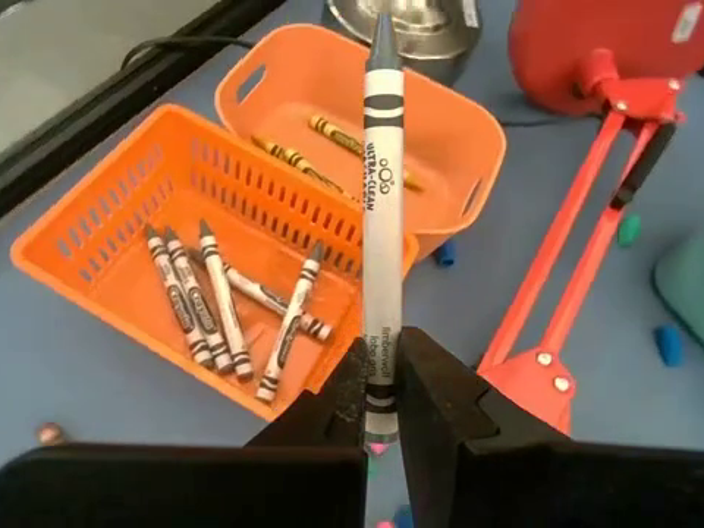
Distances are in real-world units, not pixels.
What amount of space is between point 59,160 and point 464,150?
0.809ft

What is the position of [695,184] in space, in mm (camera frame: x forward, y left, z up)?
(397, -273, 64)

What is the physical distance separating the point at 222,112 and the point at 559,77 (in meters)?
0.245

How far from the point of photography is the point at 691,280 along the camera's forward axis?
305 mm

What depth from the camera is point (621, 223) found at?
1.156 ft

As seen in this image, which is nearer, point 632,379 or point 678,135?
point 632,379

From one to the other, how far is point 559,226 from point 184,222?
220mm

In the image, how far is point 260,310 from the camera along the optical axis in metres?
0.259

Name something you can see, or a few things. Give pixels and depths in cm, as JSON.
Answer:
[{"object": "grey crayon", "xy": [382, 191], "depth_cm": 9.4}, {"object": "smooth orange tray", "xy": [459, 147], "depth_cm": 30.8}, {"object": "slotted orange basket", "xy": [122, 220], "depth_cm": 24.2}]

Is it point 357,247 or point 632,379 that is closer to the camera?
point 357,247

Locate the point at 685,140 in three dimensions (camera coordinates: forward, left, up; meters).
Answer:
(0.422, -0.281, 0.105)

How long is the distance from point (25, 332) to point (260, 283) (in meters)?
0.122

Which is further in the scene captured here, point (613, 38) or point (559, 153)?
point (559, 153)

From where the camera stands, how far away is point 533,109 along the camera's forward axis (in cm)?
39.6

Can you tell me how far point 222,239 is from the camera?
10.76 inches

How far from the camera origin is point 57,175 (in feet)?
0.887

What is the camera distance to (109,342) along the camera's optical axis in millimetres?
234

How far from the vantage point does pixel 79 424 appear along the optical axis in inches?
8.41
